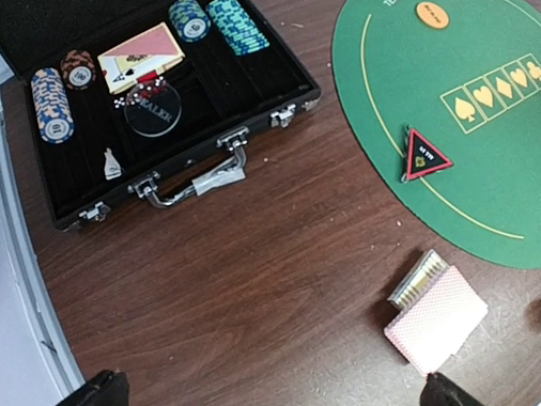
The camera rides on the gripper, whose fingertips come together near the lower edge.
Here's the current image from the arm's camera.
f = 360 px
Along the line the hand is pointing, how far ahead of the fingertips does the black case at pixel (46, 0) lie?
306 millimeters

Q: lateral offset of the red triangle from the end effector's fingertips.
184 millimeters to the right

Do we move right or left to line up with the black case?
Left

how far forward must the claw go to be level with the red triangle
287 millimeters

How far is the black case from the tool's pointing line, up or down, in the wrist camera image?
177 millimeters up

